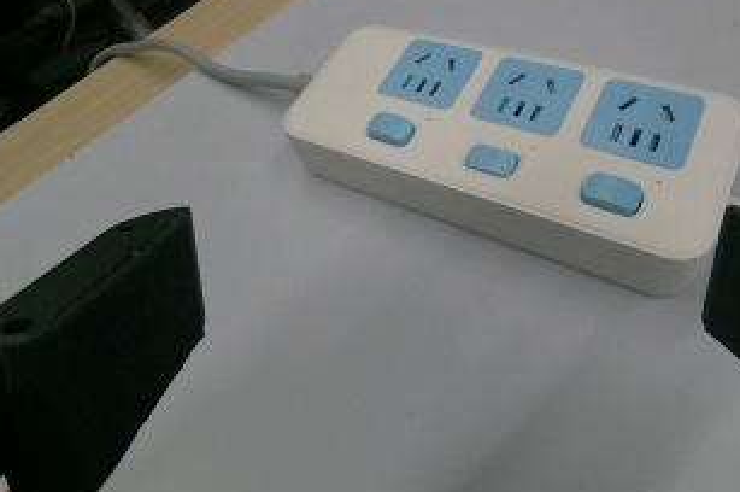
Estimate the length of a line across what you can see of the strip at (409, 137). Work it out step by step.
Physical span ≈ 7.4 cm
Edges: (391, 200), (438, 38)
Apparent span = √((438 - 391)² + (200 - 38)²) = 169 px
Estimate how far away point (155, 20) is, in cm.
149.2
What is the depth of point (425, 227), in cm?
21.1
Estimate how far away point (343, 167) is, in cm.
21.4
